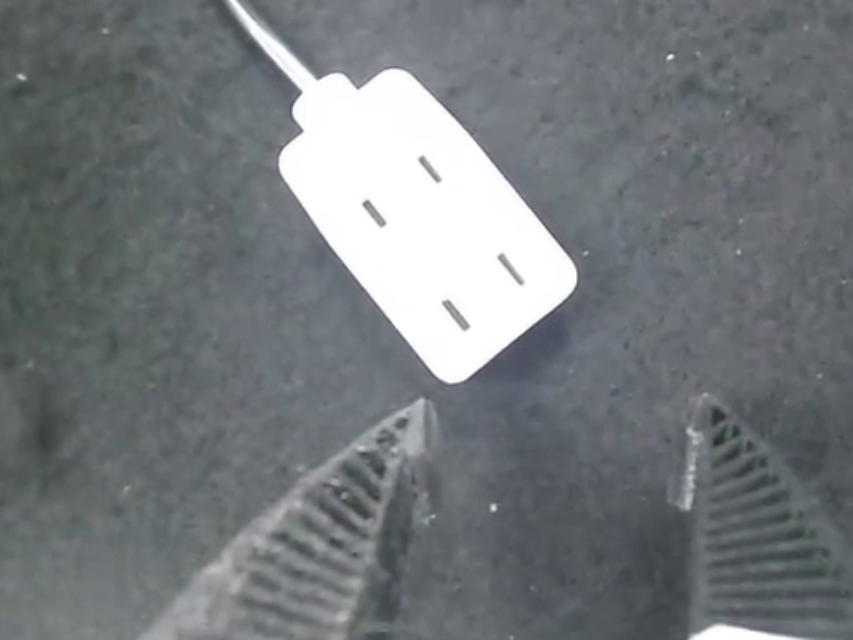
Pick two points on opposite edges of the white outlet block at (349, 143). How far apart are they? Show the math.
Actual span ≈ 2.8 cm
Edge pixels: (292, 190), (422, 84)
Span in the image = √((422 − 292)² + (190 − 84)²) = 168 px
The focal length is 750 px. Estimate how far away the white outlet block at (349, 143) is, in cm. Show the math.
Depth = focal length × actual span / span in the image = 750 × 2.8 / 168 = 12.5 cm
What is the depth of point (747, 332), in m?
0.148
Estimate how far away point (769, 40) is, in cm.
14.8
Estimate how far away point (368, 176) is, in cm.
12.5
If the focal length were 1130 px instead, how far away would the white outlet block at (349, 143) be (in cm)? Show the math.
Depth = focal length × actual span / span in the image = 1130 × 2.8 / 168 = 18.8 cm
